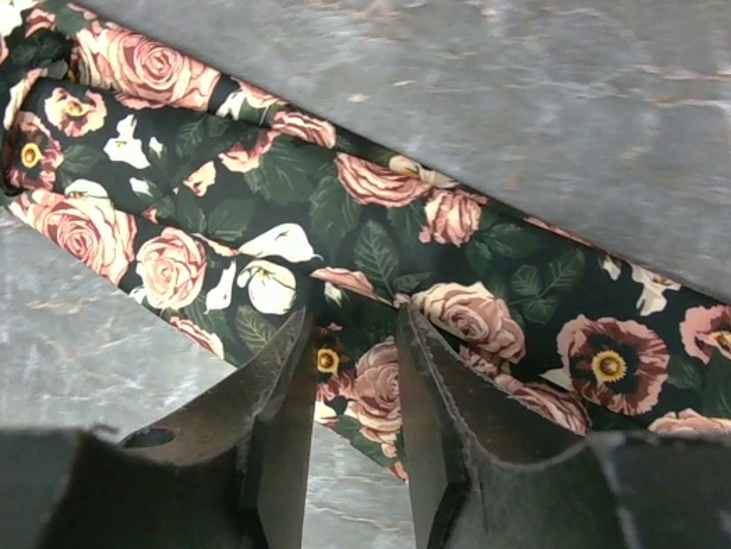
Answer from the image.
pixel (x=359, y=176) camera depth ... 14.8 centimeters
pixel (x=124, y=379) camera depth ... 18.2 centimeters
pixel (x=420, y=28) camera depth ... 14.8 centimeters
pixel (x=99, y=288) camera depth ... 18.2 centimeters
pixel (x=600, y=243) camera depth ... 14.1 centimeters
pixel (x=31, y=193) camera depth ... 17.4 centimeters
